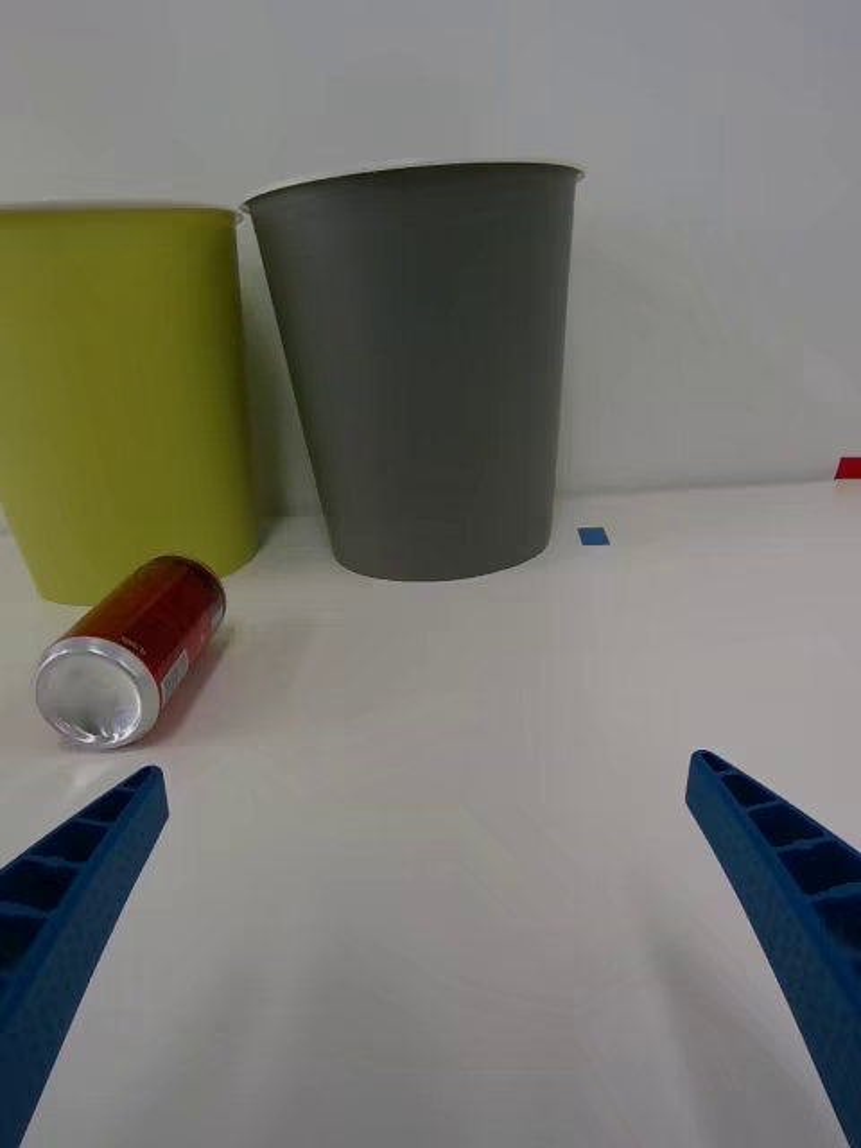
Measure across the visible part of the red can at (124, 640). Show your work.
True size ≈ 5.2 cm
Edge pixels: (91, 608), (173, 689)
Size in pixels = √((173 - 91)² + (689 - 608)²) = 115 px
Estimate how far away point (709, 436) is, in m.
0.576
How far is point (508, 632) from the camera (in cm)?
37.1
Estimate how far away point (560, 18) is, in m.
0.461
